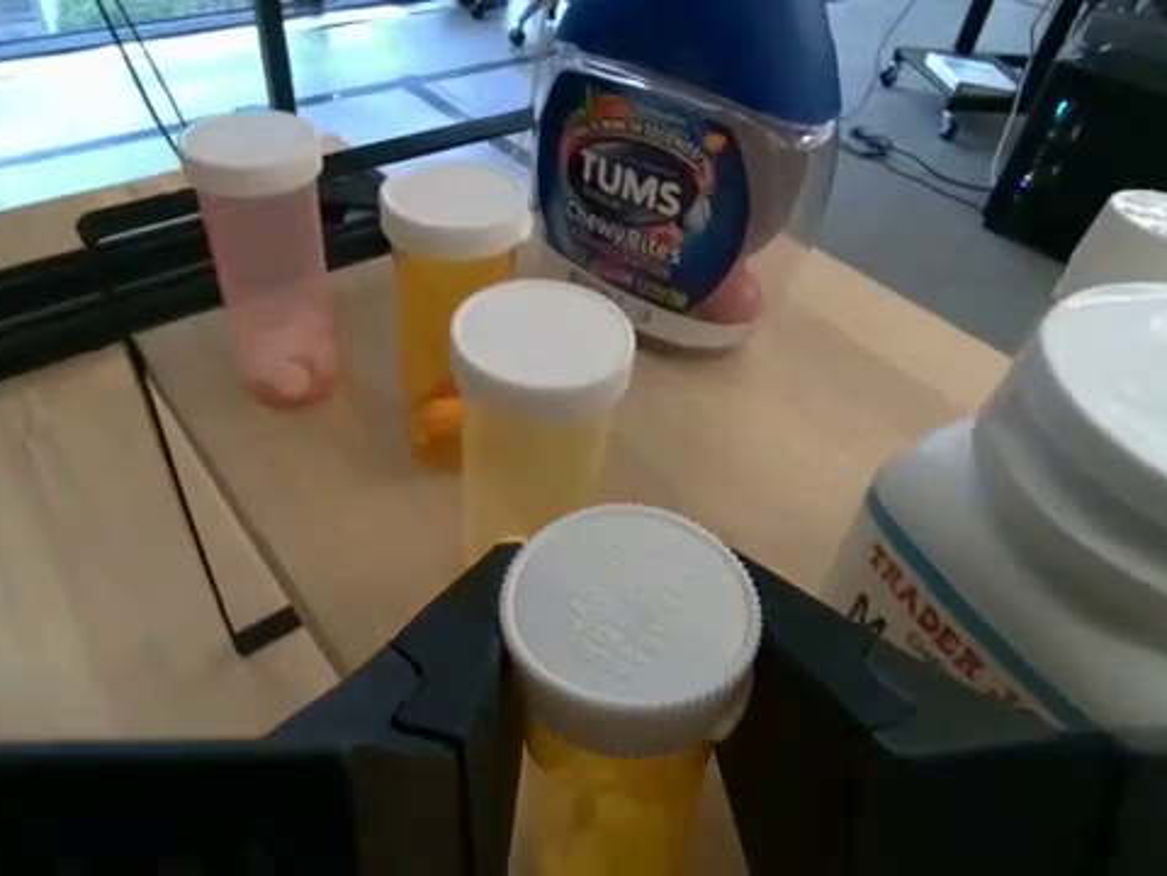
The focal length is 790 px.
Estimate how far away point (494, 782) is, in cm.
7.5
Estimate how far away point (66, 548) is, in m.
0.328
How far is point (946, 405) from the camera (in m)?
0.202
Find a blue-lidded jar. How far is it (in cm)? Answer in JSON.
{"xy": [691, 100], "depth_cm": 16.2}
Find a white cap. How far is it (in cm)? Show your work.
Pixel: (628, 594)
Edges: (504, 631), (759, 631)
Size in pixels = 759 - 504 = 255 px
Actual size ≈ 2.6 cm
Depth = focal length · actual size / size in pixels = 790 · 2.6 / 255 = 8.1 cm
